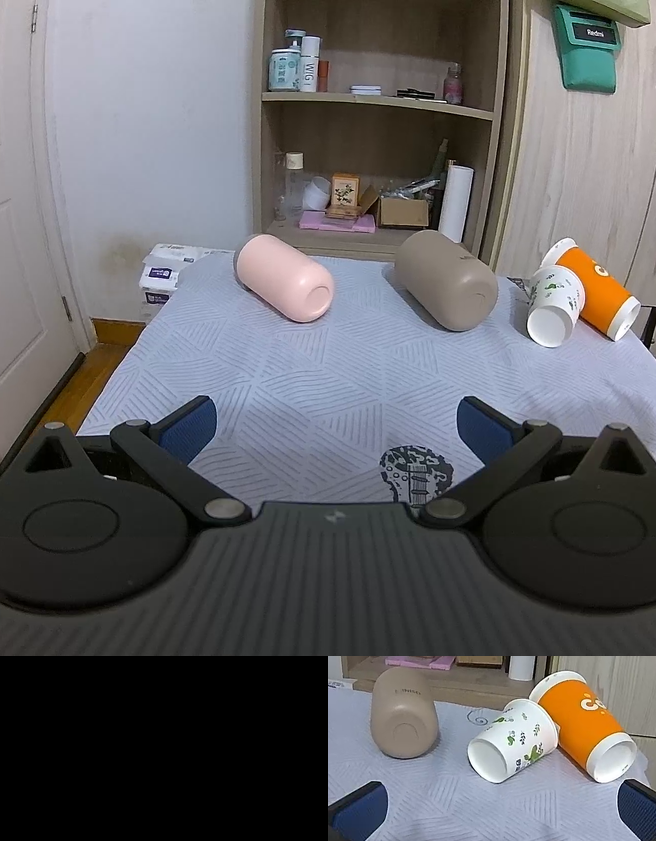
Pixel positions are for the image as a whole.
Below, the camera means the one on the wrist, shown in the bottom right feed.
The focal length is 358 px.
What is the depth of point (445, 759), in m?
0.404
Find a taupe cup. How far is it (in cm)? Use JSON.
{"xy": [405, 714], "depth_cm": 36.3}
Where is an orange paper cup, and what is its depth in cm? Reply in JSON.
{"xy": [583, 726], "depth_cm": 39.0}
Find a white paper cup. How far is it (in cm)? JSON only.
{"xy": [513, 740], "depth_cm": 35.7}
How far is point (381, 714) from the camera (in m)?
0.364
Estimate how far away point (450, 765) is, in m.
0.395
